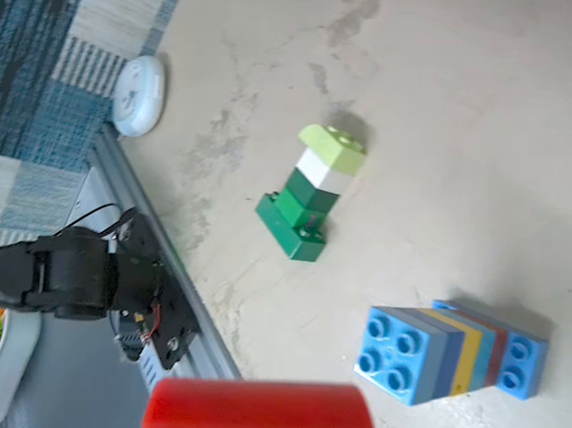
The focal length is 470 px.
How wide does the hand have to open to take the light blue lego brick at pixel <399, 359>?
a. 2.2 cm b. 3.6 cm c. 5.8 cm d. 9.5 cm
b.
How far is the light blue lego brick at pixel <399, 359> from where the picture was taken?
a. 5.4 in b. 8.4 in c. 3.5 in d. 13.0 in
b.
